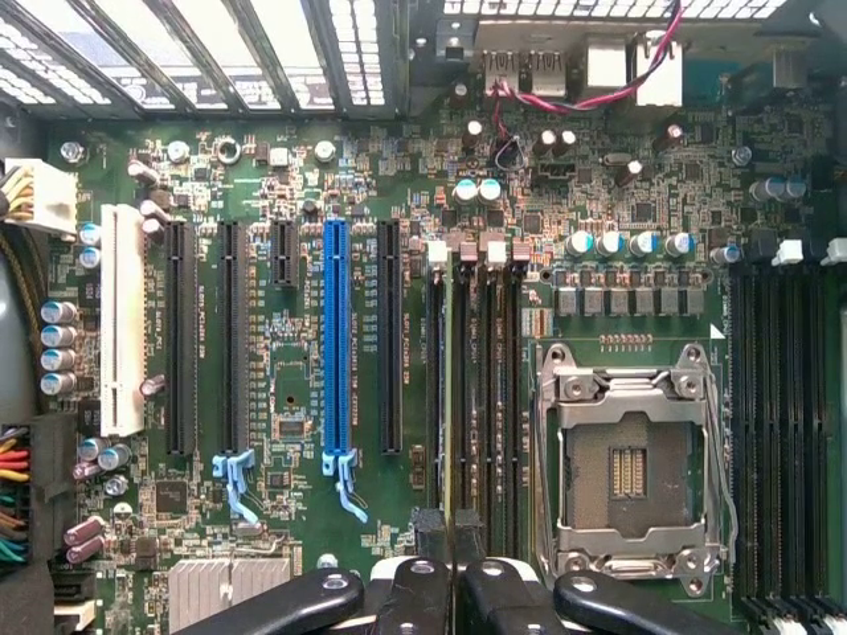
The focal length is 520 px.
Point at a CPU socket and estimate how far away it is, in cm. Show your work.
Pixel: (634, 463)
Opposite edges: (544, 470), (724, 468)
Apparent span = sqrt((724 - 544)**2 + (470 - 468)**2) = 180 px
Physical span ~ 7.3 cm
Depth = focal length * physical span / apparent span = 520 * 7.3 / 180 = 21.1 cm
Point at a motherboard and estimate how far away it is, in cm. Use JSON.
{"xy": [290, 266], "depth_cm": 20.2}
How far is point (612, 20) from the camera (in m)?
0.18
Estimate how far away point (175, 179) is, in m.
0.21
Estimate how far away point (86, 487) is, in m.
0.21
